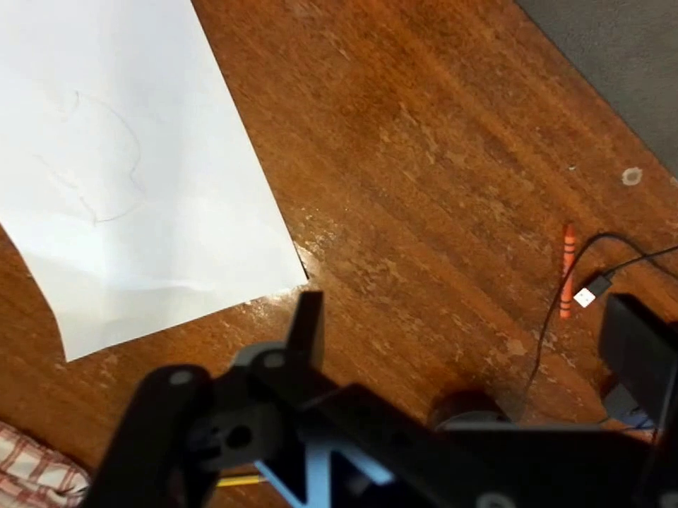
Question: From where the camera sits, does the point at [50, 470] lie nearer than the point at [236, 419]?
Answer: No

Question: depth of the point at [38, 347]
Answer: About 47.2 centimetres.

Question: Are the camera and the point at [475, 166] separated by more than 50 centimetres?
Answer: No

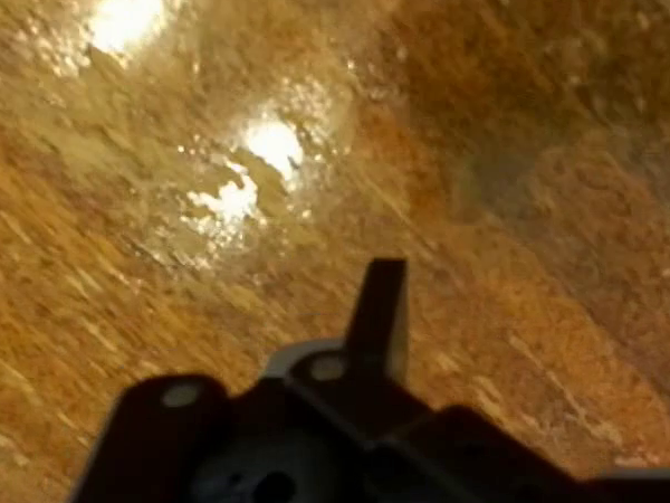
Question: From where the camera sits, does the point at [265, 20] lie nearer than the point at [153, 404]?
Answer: No

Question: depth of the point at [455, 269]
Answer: About 18.5 centimetres.

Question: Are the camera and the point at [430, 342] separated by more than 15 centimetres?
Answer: Yes

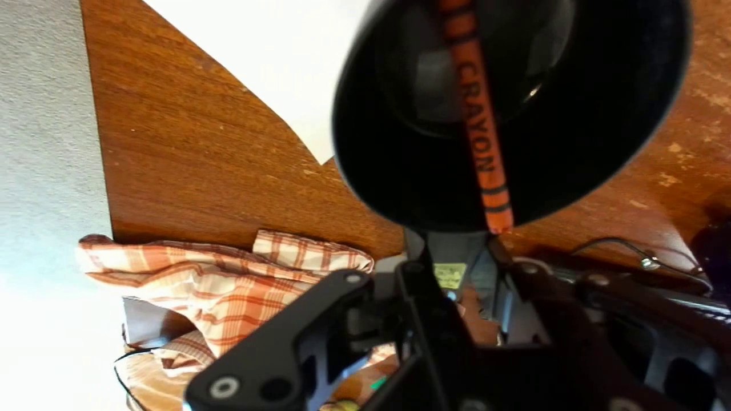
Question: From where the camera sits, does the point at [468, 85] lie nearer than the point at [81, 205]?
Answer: Yes

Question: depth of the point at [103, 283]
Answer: About 46.3 centimetres.

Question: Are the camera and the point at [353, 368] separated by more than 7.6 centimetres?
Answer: Yes

